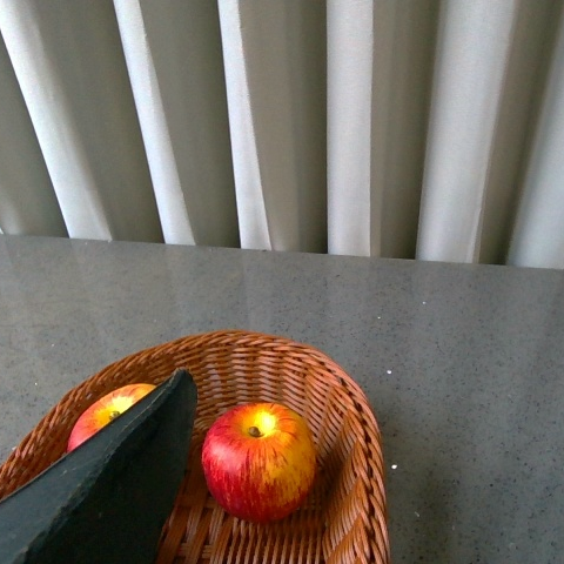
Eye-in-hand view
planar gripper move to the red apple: 0.058 meters to the left, 0.161 meters down
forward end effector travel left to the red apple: 0.115 meters
